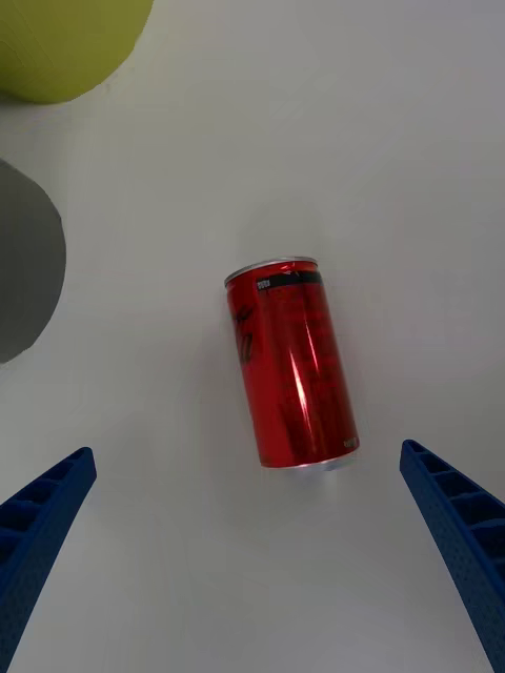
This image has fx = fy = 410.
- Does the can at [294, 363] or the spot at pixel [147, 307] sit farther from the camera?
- The spot at pixel [147, 307] is further.
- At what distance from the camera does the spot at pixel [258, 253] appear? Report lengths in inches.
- Maybe 10.1 inches.
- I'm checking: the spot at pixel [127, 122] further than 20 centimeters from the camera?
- Yes.
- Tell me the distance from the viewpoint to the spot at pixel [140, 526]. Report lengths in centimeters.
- The spot at pixel [140, 526] sits about 26.6 centimeters away.
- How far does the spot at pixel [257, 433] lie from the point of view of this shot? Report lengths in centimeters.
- It's roughly 21.0 centimeters from the lens.
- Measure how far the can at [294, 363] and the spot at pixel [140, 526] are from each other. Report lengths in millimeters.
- I'd say 158 millimeters.
